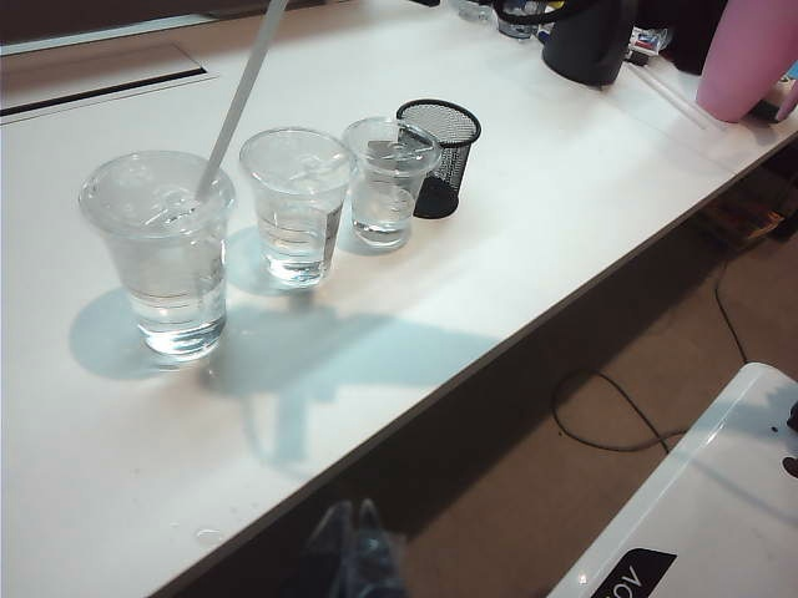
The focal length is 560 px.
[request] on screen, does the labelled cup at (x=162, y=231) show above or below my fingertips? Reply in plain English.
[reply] In the photo, the labelled cup at (x=162, y=231) is above the fingertips.
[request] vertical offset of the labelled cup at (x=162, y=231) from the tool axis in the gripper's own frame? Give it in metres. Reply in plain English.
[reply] You'd move 0.06m down.
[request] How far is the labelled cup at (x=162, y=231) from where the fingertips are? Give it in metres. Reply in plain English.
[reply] Estimated at 0.32m.
